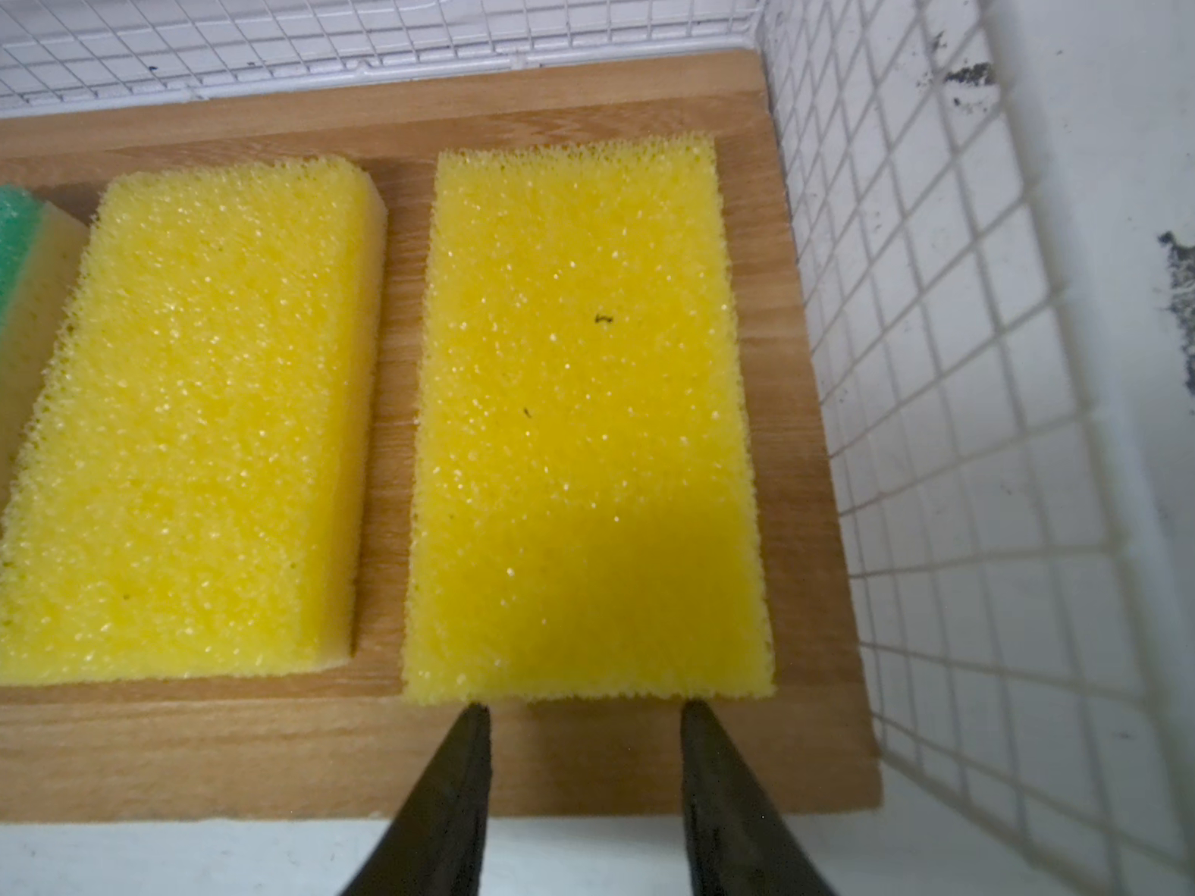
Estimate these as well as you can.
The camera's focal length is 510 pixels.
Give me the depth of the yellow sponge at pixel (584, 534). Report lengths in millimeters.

99 mm.

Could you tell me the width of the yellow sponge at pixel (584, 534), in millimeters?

67 mm.

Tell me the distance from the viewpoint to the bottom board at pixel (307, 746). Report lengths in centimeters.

11.2 cm.

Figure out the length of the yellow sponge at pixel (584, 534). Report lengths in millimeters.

113 mm.

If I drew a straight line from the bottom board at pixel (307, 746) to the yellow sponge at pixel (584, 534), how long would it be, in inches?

3.1 in.

